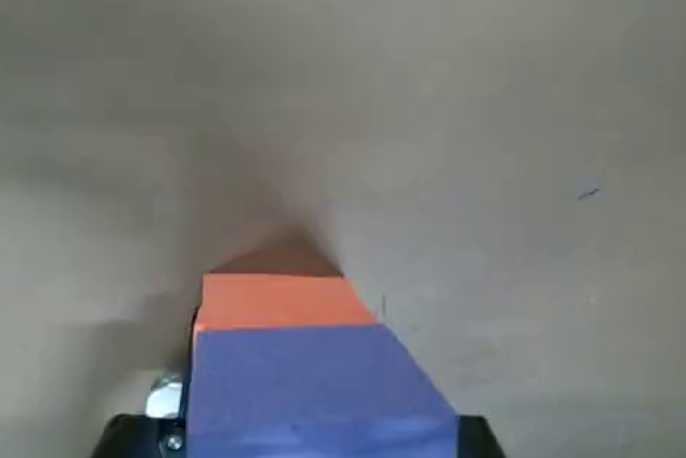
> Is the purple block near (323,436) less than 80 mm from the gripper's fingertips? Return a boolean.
True
